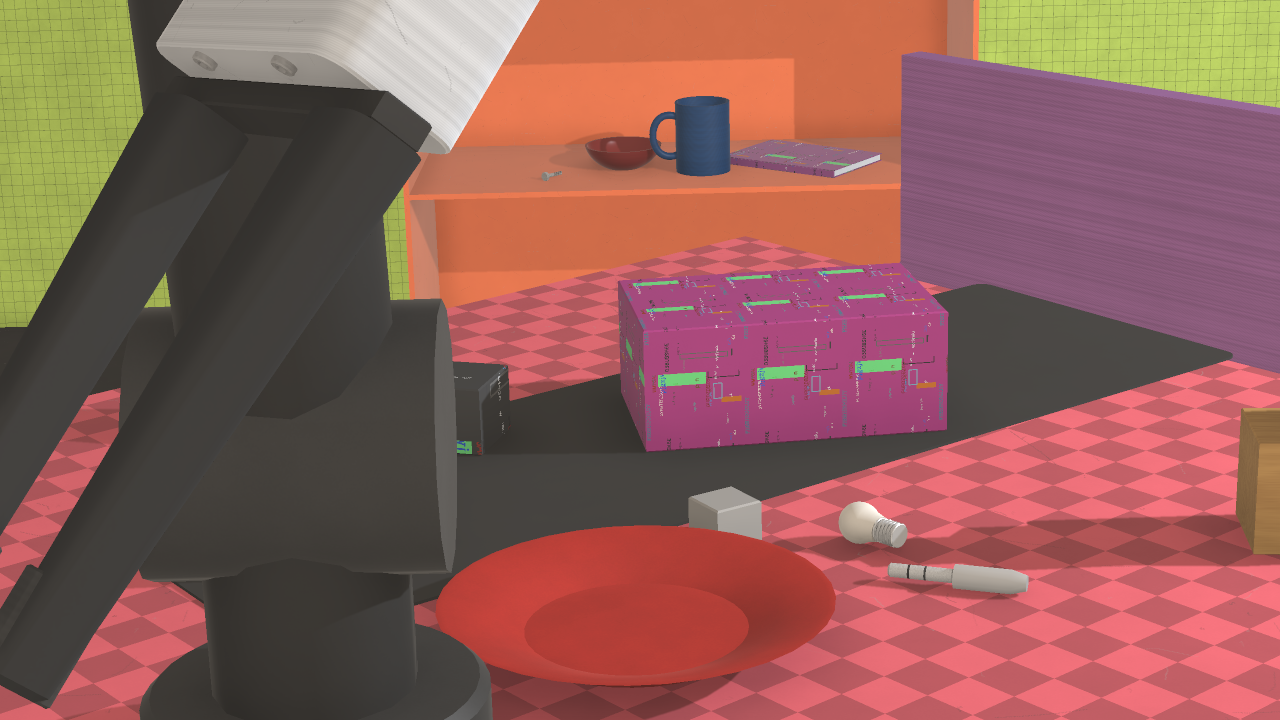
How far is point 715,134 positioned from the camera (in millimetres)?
3099

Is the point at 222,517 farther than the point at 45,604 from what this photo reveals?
Yes

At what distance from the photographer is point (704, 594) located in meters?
1.02

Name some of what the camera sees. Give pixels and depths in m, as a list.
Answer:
- plug (965, 577): 1.026 m
- cube (726, 512): 1.067 m

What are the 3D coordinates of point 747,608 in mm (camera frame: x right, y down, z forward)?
(47, 108, 1006)

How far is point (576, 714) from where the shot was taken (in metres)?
0.92

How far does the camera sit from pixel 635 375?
1235 mm

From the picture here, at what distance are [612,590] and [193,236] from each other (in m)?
0.33

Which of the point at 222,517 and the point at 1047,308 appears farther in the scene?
the point at 1047,308

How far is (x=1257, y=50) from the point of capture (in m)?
4.23

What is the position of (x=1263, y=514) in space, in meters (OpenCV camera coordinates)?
(0.284, 0.070, 1.055)

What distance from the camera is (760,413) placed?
3.981 ft

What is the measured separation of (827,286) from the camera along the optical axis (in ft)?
4.14

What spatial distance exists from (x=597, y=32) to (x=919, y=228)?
5.246 feet

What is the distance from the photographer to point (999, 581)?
40.21 inches

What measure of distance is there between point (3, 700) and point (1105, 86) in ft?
3.02

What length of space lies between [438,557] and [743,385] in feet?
1.34

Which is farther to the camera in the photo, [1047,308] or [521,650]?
[1047,308]
